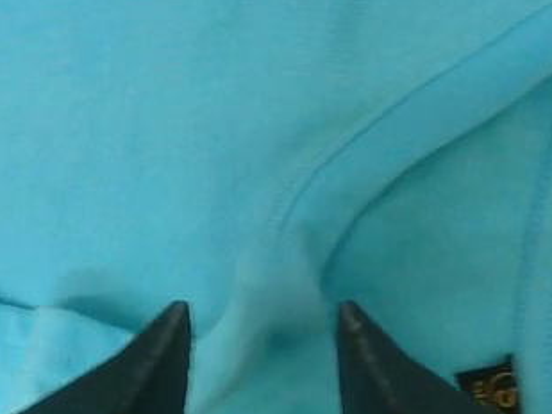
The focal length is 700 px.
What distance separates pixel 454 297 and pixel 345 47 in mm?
73

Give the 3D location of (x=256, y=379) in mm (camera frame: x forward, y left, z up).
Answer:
(206, 6, -51)

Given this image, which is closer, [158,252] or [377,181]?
[377,181]

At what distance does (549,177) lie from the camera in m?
0.17

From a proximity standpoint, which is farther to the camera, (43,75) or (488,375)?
(43,75)

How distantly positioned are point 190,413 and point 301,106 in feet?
0.32

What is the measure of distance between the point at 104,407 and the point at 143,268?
0.419 feet

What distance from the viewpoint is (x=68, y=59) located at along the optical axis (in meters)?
0.21

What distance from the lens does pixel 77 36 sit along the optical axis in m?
0.21

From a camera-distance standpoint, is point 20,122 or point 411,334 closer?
point 411,334

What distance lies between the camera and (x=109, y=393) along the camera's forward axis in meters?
0.09

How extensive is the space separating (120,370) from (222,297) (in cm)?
10.6

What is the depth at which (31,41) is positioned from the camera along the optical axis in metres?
0.21

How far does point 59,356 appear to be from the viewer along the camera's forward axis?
228mm

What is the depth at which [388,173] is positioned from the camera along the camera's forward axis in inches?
7.35

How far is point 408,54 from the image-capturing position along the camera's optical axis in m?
0.18

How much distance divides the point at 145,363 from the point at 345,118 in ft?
0.34

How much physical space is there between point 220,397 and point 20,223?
3.35 inches

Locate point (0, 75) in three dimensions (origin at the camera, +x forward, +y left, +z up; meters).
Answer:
(0.219, 0.086, 0.041)

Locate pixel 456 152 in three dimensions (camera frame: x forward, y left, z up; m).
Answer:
(0.181, -0.046, 0.014)

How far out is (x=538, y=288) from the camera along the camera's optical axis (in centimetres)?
18.0
